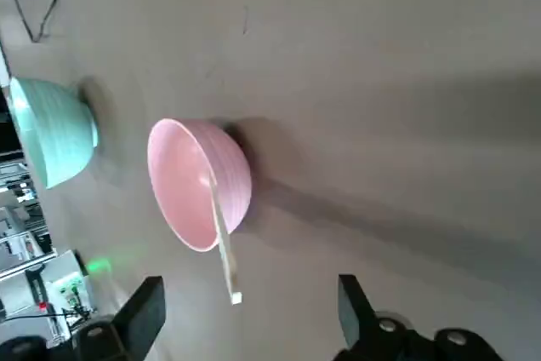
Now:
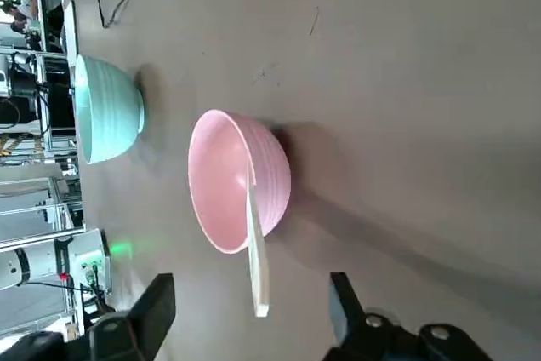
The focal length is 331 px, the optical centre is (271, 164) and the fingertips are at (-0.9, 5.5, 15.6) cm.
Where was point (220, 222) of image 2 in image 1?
[191, 223]
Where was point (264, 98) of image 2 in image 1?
[212, 99]
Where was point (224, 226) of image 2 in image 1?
[195, 227]
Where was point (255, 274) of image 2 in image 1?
[225, 266]
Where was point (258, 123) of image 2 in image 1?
[209, 125]
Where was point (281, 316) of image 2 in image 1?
[261, 303]
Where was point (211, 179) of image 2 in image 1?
[174, 184]
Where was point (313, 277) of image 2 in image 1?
[286, 260]
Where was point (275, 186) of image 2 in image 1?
[235, 182]
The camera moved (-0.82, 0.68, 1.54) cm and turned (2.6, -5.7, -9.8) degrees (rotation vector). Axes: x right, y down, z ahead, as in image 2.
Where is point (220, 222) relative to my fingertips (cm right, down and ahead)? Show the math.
In image 1: (191, 223)
Lens distortion: small
Corrected for the turn = (191, 223) rotated by (-2.6, 5.7, 9.8) degrees = (215, 226)
Shift in x = 215 − 220 = -5 px, too small to triangulate
Estimated depth ≈ 30.9 cm
Right of the camera = (x − centre x) × depth / focal length = (220 − 271) × 30.9 / 331 = -4.8 cm
Down from the camera = (y − centre y) × depth / focal length = (222 − 164) × 30.9 / 331 = 5.4 cm
Offset = (right, down, depth) − fingertips = (-4.8, 5.4, 30.9) − (-0.9, 5.5, 15.6) = (-3.9, -0.1, 15.3) cm
Between the fingers? no
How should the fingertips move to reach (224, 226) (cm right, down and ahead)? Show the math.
In image 1: (195, 227)
Lens distortion: small
Corrected for the turn = (195, 227) rotated by (-2.6, 5.7, 9.8) degrees = (218, 230)
Shift in x = 218 − 224 = -6 px, too small to triangulate
Estimated depth ≈ 30.5 cm
Right of the camera = (x − centre x) × depth / focal length = (224 − 271) × 30.5 / 331 = -4.3 cm
Down from the camera = (y − centre y) × depth / focal length = (226 − 164) × 30.5 / 331 = 5.7 cm
Offset = (right, down, depth) − fingertips = (-4.3, 5.7, 30.5) − (-0.9, 5.5, 15.6) = (-3.4, 0.2, 14.9) cm
Between the fingers? no
